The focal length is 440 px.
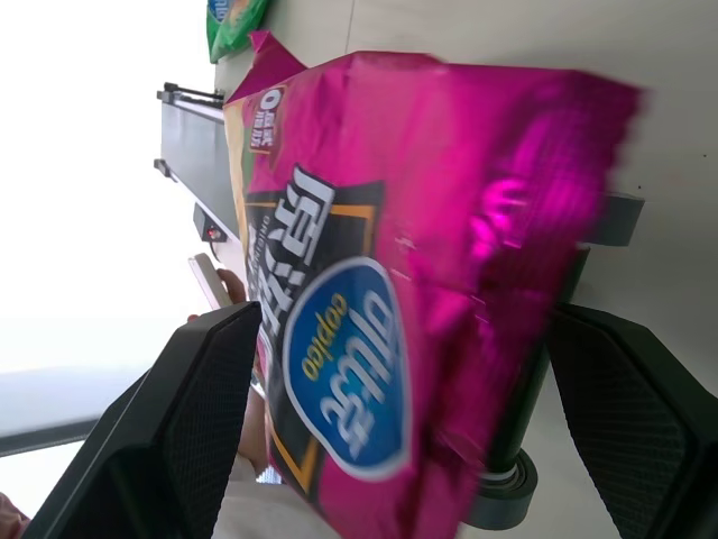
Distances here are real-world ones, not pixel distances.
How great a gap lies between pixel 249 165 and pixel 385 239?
0.251 feet

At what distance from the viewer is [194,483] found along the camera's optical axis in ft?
0.22

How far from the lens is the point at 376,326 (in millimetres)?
95

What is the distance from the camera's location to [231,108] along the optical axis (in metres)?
0.17

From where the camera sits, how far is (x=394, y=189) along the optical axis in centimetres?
9.0

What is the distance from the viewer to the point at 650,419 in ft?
0.21

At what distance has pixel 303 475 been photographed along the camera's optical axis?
4.43 inches

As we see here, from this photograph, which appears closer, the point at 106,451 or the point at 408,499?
the point at 106,451

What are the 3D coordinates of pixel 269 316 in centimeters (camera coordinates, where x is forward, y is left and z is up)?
(12.8, 2.5, -1.2)

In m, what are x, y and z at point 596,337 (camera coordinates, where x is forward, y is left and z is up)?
(0.076, -0.042, -0.011)

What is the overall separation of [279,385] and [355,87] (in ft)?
0.26

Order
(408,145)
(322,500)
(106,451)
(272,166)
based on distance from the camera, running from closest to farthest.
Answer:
(106,451) → (408,145) → (322,500) → (272,166)

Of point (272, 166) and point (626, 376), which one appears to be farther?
point (272, 166)

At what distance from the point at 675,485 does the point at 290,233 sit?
0.10m

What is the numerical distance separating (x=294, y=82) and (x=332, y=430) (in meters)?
0.10

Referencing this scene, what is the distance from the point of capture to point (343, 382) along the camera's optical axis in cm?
10.5

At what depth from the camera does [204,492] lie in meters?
0.07

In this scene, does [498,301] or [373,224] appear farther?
[373,224]

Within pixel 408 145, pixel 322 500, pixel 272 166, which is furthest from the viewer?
pixel 272 166

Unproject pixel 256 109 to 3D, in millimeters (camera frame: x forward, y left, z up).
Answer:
(146, 33, 55)

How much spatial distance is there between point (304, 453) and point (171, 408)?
6.0 centimetres

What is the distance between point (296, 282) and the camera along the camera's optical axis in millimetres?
120

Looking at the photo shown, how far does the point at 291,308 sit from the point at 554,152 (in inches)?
3.06
